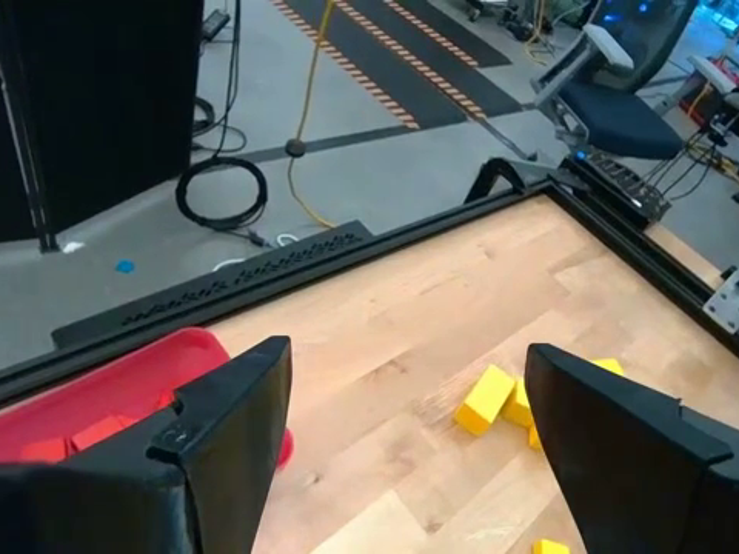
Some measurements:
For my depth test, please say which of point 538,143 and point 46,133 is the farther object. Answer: It would be point 538,143.
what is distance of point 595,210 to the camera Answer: About 2.6 feet from the camera.
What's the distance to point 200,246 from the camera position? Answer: Around 5.3 feet.
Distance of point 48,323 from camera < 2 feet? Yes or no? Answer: No
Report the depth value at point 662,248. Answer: Around 2.5 feet.
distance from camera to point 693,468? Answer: I'd estimate 0.2 feet.
